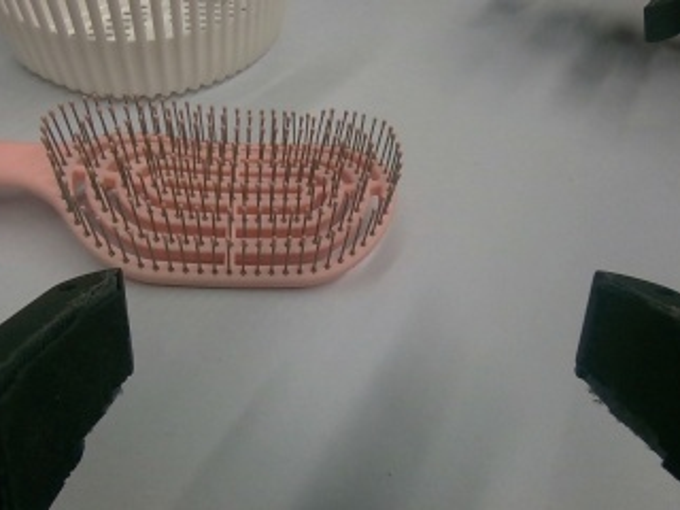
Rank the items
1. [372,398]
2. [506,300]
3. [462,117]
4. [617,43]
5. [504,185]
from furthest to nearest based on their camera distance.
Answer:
[617,43] > [462,117] > [504,185] > [506,300] > [372,398]

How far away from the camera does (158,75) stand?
0.202 meters

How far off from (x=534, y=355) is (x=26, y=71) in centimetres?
25.7

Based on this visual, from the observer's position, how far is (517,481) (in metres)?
0.139

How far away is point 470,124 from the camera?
9.83 inches

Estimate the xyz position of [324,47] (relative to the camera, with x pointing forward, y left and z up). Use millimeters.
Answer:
(273, 10, 123)

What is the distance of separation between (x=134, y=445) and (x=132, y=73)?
0.506 feet

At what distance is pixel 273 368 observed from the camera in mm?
146

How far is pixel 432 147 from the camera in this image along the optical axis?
0.758ft

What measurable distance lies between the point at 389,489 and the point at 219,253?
0.299 ft

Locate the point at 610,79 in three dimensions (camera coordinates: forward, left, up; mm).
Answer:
(307, -175, 114)

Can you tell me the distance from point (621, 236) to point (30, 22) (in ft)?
0.882

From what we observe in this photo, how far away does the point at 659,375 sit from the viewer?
0.076 metres

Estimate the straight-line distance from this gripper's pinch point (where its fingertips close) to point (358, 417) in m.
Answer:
0.051

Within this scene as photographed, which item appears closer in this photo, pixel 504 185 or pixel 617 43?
pixel 504 185

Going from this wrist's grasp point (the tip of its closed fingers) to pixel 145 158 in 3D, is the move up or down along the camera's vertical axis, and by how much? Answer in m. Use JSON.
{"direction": "up", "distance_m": 0.044}

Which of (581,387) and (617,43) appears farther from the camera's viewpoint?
(617,43)

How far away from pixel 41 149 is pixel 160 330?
7.6cm

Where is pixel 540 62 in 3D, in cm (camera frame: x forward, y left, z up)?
(30.8, -13.1, 12.6)

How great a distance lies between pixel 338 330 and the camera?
15.9 centimetres

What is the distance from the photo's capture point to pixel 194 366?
0.465 feet

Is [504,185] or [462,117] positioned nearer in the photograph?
[504,185]

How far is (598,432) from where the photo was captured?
0.505ft

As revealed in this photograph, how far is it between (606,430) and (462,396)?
0.049 m

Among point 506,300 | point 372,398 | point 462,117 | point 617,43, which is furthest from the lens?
point 617,43

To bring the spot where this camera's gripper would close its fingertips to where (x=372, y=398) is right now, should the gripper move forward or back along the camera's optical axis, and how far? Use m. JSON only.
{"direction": "forward", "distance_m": 0.033}

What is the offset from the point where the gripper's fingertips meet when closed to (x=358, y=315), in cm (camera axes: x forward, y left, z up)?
(5.0, -0.3, -1.4)
